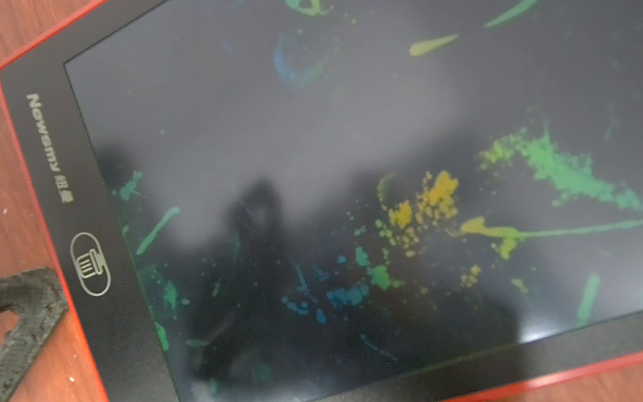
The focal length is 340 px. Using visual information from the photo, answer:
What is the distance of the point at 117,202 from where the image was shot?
11.1 centimetres

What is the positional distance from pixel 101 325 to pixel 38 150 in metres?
0.060

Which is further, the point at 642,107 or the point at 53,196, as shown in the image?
the point at 53,196

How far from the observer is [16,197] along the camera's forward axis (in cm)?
12.1

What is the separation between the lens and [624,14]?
88 mm

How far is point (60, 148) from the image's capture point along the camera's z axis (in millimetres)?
116

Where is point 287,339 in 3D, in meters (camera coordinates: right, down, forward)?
(-0.010, 0.039, 0.098)

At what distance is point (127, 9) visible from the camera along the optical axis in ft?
0.371

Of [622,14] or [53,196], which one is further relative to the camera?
[53,196]

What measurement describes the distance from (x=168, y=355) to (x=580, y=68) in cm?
14.0

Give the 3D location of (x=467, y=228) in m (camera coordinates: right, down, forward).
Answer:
(0.039, 0.007, 0.091)

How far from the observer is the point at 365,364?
0.307 feet

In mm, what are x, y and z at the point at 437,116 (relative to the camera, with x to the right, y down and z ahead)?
(31, -21, 95)

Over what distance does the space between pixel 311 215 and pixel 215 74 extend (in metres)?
0.050

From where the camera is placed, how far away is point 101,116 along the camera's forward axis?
0.375ft

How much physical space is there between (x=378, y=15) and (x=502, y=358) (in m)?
0.093

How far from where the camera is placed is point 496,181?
0.299 feet

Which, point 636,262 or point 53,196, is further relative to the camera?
point 53,196

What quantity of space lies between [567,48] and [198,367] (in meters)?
0.134

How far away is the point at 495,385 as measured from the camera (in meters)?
0.087

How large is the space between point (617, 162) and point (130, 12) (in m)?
0.145
